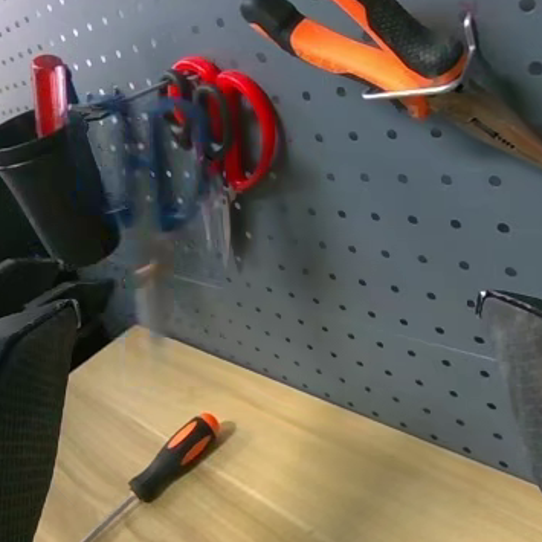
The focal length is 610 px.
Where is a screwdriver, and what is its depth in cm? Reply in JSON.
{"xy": [187, 446], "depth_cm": 46.8}
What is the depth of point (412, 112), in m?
0.243
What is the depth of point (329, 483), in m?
0.413
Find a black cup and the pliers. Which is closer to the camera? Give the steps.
Black cup: at (51, 176), depth ≈ 43.4 cm
Pliers: at (411, 58), depth ≈ 22.1 cm
Comparison: 22.1 < 43.4
Answer: pliers
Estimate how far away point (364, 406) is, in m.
0.450
